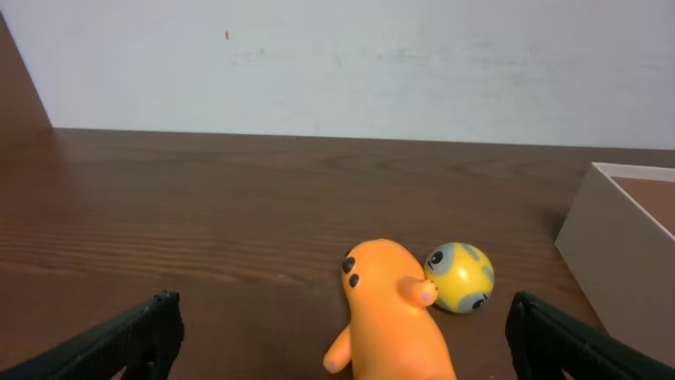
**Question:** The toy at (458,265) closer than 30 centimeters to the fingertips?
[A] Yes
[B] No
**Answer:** A

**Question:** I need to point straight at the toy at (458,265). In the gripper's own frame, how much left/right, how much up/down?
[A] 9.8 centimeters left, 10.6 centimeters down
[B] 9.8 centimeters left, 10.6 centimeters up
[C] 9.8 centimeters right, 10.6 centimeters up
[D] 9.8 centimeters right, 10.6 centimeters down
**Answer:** D

